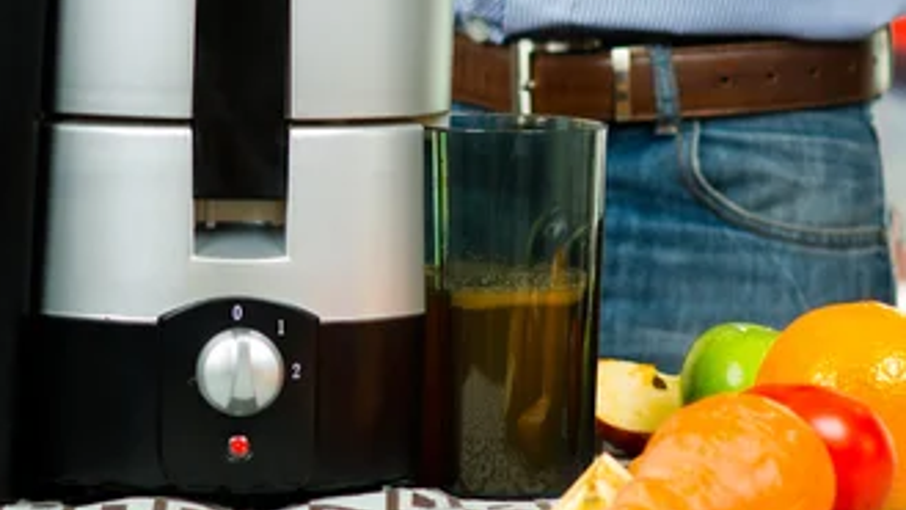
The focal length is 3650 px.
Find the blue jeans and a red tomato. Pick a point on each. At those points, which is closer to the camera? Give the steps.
Blue jeans: pixel (736, 221), depth ≈ 213.9 cm
Red tomato: pixel (846, 453), depth ≈ 146.1 cm
Compare the depths: 146.1 < 213.9
Closer: red tomato
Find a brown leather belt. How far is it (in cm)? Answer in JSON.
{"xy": [698, 78], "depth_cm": 212.5}
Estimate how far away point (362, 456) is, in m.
1.54
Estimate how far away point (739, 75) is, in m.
2.13
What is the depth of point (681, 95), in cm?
212.2
